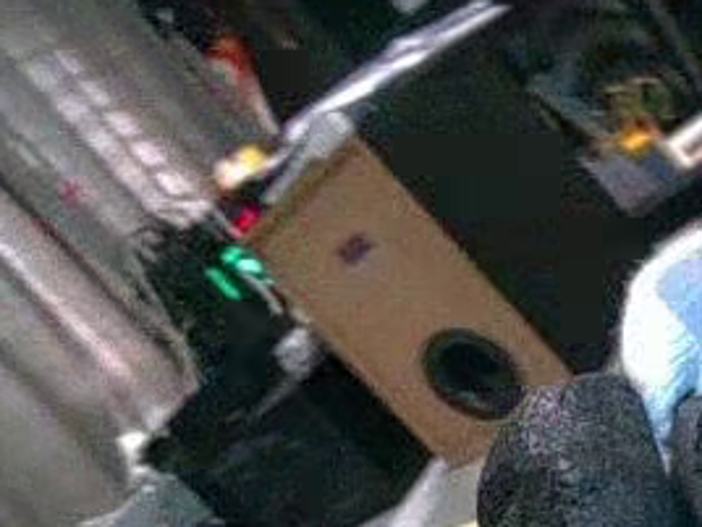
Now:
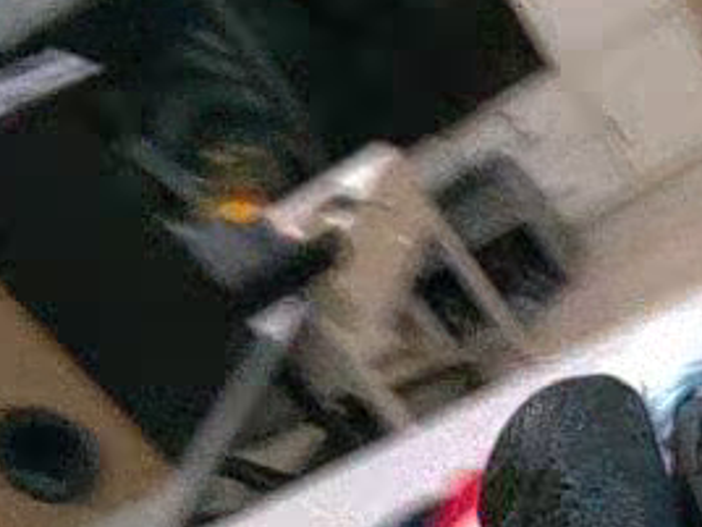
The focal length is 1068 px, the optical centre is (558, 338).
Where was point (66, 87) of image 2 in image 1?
[481, 27]
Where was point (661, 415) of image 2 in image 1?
on the gripper
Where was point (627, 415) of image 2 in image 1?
on the gripper
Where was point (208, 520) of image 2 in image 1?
hidden
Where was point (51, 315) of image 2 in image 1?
[476, 245]
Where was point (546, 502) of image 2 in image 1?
on the gripper
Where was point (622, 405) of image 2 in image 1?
on the gripper
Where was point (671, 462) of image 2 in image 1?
on the gripper
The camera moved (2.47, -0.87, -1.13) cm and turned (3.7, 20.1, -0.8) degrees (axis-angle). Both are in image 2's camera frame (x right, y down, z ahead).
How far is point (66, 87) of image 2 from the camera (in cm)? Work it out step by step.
Same point in image 1: (481, 27)
Lens distortion: small
With the camera's turn undone = (481, 27) rotated by (-3.7, -20.1, 0.8) degrees = (87, 72)
Disparity in x = 87 − 66 = 21 px
Pixels from centre = 87 − 558 = -471 px
Depth = (focal length × move right − pixels from centre × move ahead) / disparity = (1068 × 2.47 − (-471) × (-1.13)) / 21 = (2637.96 − 532.23) / 21 = 2105.73 / 21 = 100.3 cm
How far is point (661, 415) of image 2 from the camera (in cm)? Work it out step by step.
Same point in image 1: it moves with the camera, so can't triangulate
Estimated depth ≈ 9.3 cm
